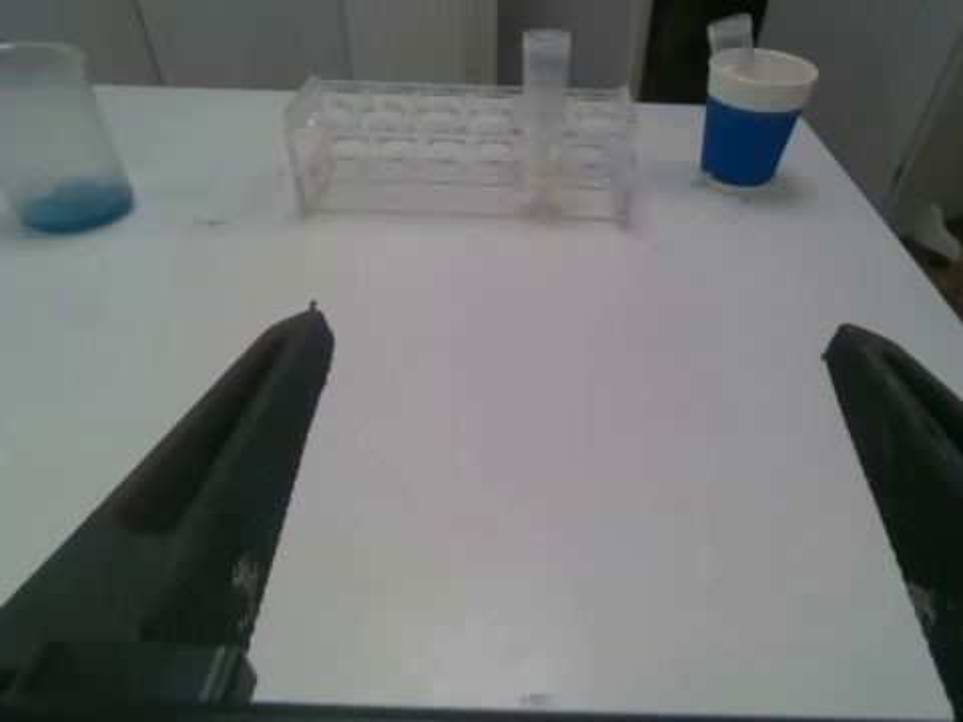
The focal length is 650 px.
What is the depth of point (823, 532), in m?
0.287
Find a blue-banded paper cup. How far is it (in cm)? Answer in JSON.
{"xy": [759, 97], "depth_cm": 45.8}
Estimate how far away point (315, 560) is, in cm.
27.1
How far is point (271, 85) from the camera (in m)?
1.350
